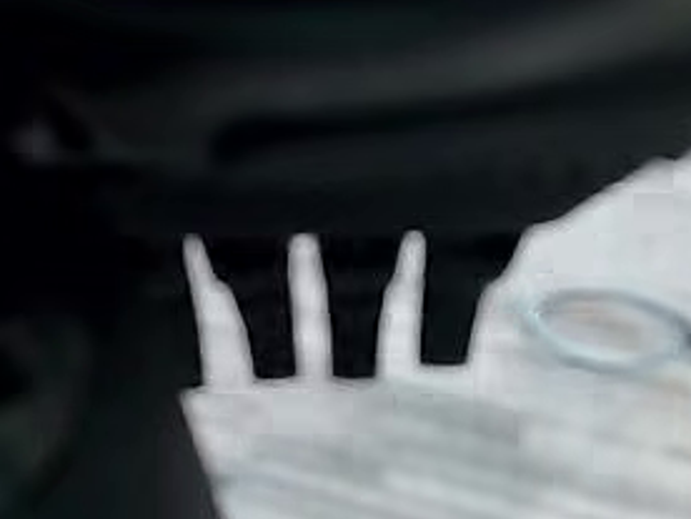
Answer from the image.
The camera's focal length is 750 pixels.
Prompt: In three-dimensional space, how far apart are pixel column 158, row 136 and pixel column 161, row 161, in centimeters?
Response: 0.3 centimeters

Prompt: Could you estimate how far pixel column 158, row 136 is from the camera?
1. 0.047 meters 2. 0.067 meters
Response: 2. 0.067 meters

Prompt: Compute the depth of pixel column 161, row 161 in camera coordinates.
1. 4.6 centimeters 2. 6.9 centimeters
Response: 2. 6.9 centimeters

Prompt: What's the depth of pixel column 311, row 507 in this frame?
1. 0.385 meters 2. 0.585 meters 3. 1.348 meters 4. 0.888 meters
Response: 2. 0.585 meters

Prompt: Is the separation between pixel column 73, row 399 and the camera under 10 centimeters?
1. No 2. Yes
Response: 2. Yes

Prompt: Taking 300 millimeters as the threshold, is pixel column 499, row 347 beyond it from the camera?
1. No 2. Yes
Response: 2. Yes

